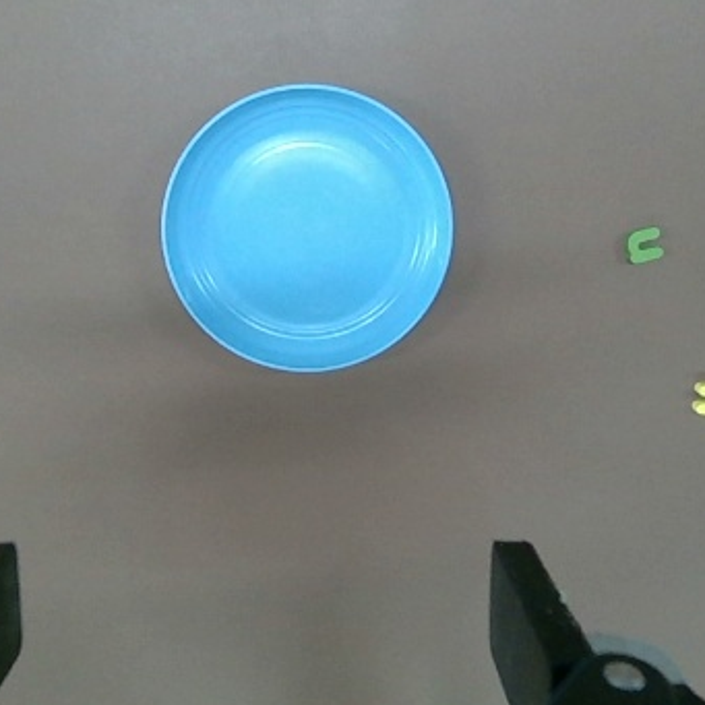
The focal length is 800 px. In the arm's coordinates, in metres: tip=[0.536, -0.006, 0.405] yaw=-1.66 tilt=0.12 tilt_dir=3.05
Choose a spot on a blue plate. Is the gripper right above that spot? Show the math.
Blue plate: at (309, 216)
Where the gripper would land: (293, 226)
Offset right in the picture: about 0.011 m
Offset up in the picture: about 0.007 m
Picture right, in the arm's axes = (cos(yaw), sin(yaw)) = (cos(-1.66), sin(-1.66)) = (-0.089, -0.996)
Picture up, in the arm's axes = (-sin(yaw), cos(yaw)) = (0.996, -0.089)
Move = offset right * picture right + offset up * picture up = 0.011 * (-0.089, -0.996) + 0.007 * (0.996, -0.089) = (0.006, -0.012) m
Goal = tip + move = (0.536, -0.006) + (0.006, -0.012) = (0.542, -0.018) m
Length of the move = sqrt(0.006^2 + (-0.012)^2) = 0.013 m
Lined up (within 0.02 m)? 0.013 < 0.02, so yes
